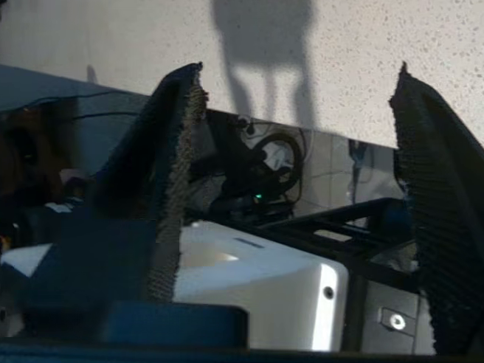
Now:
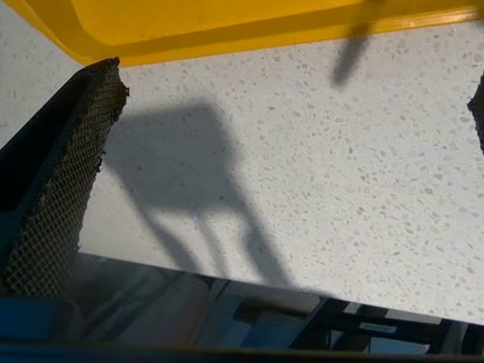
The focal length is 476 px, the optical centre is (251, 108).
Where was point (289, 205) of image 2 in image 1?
[335, 58]
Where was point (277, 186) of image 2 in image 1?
[331, 43]
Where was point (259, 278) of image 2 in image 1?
[293, 119]
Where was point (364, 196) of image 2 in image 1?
[385, 53]
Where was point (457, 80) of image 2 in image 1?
out of view
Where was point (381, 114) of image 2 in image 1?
out of view
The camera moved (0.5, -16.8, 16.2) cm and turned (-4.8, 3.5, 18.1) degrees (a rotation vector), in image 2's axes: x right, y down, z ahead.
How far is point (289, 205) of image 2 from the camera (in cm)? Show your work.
Same point in image 1: (335, 58)
Lens distortion: small
Without the rotation = (335, 58) rotated by (4.8, -3.5, -18.1) degrees = (281, -1)
Parallax in y = -1 - 205 = -206 px
Pixels from centre = -1 - 108 = -109 px
Depth = (focal length * move down - pixels from centre * move ahead) / parallax = (476 * (-16.8) - (-109) * 16.2) / (-206) = (-7996.8 - (-1765.8)) / (-206) = -6231 / (-206) = 30.2 cm
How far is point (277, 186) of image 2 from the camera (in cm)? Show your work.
Same point in image 1: (331, 43)
Lens distortion: small
Without the rotation = (331, 43) rotated by (4.8, -3.5, -18.1) degrees = (272, -14)
Parallax in y = -14 - 186 = -200 px
Pixels from centre = -14 - 108 = -122 px
Depth = (focal length * move down - pixels from centre * move ahead) / parallax = (476 * (-16.8) - (-122) * 16.2) / (-200) = (-7996.8 - (-1976.4)) / (-200) = -6020.4 / (-200) = 30.1 cm
